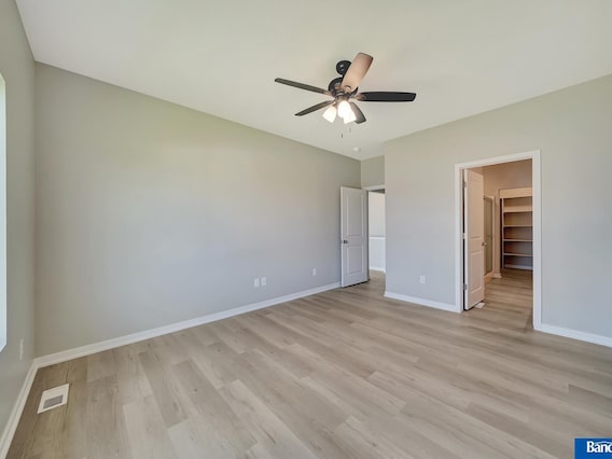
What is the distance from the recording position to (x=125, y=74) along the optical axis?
2423 mm

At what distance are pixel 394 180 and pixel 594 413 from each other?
324cm

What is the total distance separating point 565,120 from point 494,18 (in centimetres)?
174

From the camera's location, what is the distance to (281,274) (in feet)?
13.2

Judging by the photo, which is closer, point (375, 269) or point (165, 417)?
point (165, 417)

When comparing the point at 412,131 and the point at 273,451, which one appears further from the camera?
the point at 412,131

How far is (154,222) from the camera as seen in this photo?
9.24 ft

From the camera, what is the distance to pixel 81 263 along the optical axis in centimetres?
241

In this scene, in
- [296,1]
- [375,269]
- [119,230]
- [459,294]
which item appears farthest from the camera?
[375,269]

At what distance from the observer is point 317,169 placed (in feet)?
14.9

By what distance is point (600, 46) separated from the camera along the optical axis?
1.98m

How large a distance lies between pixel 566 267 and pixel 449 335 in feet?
4.67

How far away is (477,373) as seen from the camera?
6.59 ft

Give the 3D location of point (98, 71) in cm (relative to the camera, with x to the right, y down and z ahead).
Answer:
(-197, -150, 237)

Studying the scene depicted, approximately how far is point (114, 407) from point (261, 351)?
113 cm

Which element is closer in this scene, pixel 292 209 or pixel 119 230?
pixel 119 230

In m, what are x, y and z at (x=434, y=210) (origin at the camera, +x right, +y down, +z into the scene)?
(1.91, -0.28, 3.63)

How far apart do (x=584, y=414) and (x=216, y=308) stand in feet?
11.2

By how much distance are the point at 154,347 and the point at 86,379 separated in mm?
570

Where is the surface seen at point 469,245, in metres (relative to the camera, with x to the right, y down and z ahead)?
(2.34, 0.22, 3.50)

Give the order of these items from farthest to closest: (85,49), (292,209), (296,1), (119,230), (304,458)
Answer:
(292,209) > (119,230) > (85,49) > (296,1) > (304,458)

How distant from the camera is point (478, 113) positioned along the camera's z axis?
125 inches

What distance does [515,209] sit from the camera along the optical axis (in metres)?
6.27
